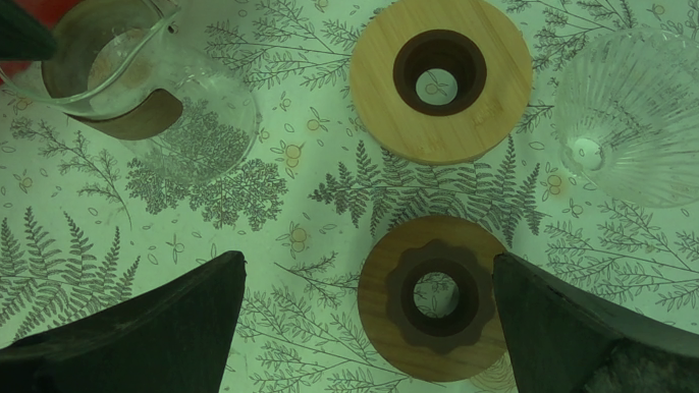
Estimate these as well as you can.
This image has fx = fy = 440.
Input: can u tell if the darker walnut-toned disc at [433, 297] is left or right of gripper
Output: I'm going with right.
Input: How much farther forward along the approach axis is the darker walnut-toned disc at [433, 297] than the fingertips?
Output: Around 60 mm to go.
